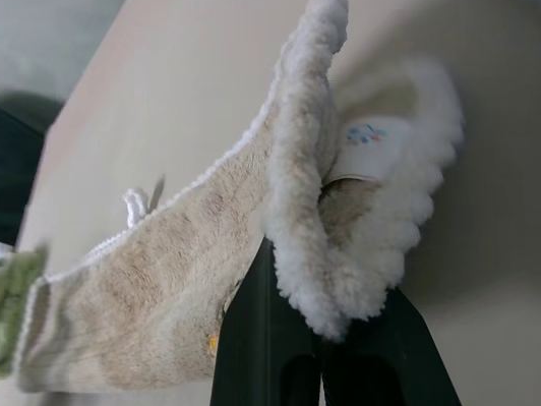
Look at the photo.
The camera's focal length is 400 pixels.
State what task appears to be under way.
The gripper seems to be grasping and lifting or moving a soft cloth on a table.
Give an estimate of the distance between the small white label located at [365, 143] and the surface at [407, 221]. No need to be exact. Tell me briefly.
Around 34 mm, point to point.
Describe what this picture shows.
A close-up view shows dark gripper fingers at the trimmed edge of a fuzzy beige cloth, which is bent upward above a pale surface.
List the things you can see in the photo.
A beige fuzzy cloth with fluffy white trim, a white tag and a small loop, dark gripper fingers, a bit of green fuzzy fabric, and a pale tabletop.
